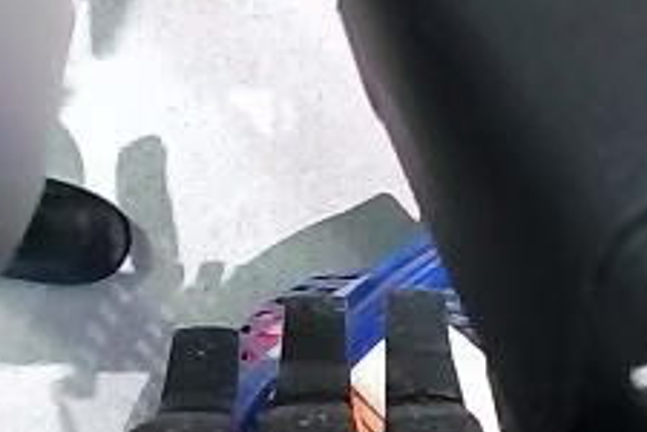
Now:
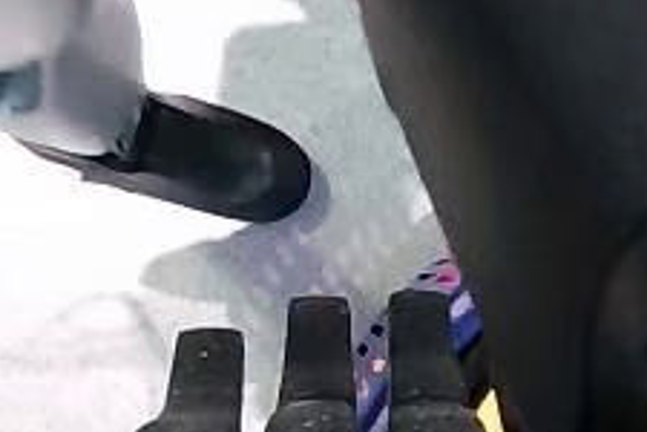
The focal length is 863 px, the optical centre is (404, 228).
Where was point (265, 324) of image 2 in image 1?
[96, 380]
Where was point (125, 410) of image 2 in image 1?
out of view
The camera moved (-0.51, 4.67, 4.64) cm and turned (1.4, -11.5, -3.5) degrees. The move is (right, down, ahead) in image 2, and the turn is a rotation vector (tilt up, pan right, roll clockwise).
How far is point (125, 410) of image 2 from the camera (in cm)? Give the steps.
In image 1: out of view, so can't triangulate
Estimated depth ≈ 55.1 cm
